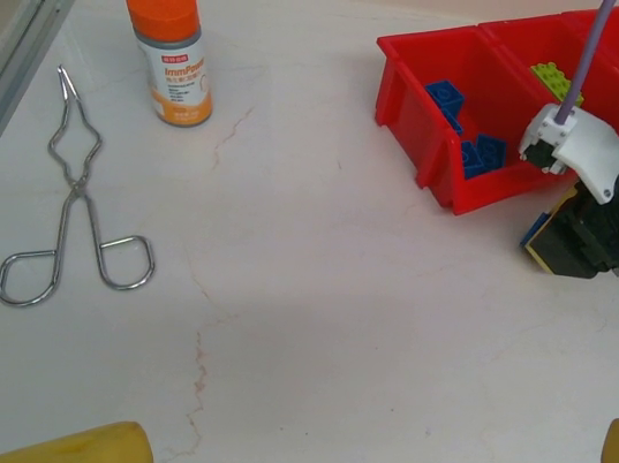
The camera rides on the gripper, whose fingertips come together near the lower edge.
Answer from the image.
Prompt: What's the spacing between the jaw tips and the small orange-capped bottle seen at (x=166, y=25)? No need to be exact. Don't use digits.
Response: Three hundred seventy-four millimetres

